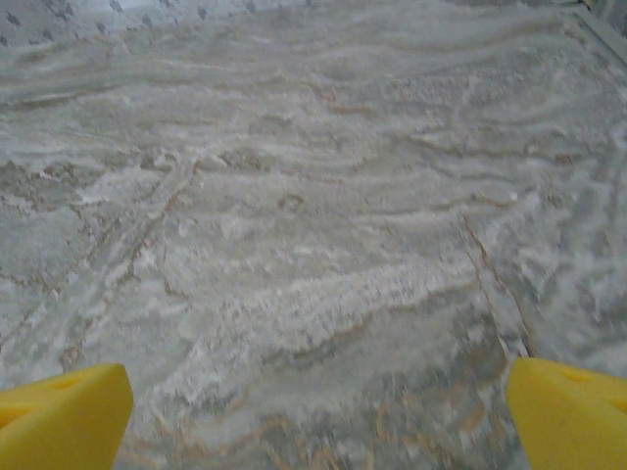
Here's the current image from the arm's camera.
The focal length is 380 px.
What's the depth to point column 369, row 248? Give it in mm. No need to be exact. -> 200
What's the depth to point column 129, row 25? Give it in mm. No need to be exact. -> 416
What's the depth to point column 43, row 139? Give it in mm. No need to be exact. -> 295
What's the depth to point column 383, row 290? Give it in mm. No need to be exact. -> 185
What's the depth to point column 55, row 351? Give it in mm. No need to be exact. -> 185
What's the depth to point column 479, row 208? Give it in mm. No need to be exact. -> 207
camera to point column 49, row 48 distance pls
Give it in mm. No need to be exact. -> 393
